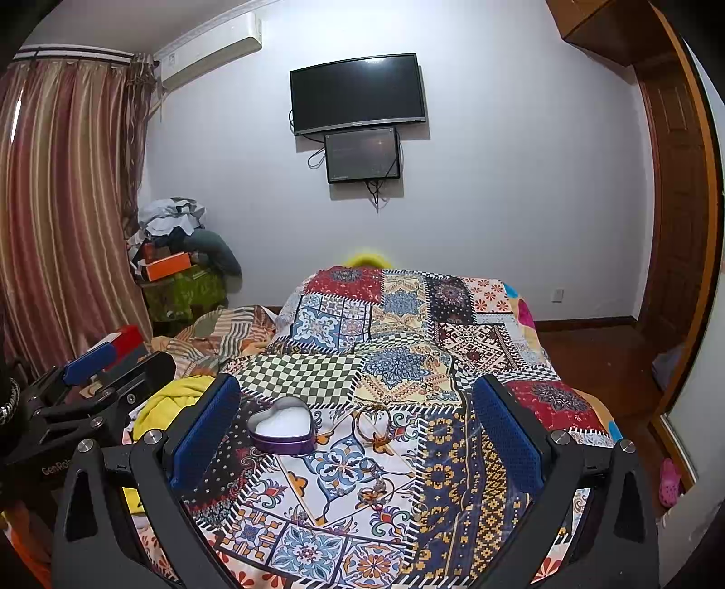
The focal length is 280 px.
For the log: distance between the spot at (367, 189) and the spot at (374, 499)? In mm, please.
roughly 1487 millimetres

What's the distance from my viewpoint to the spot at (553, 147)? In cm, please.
roughly 114.4 centimetres

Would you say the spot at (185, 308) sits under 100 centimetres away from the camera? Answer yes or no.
no

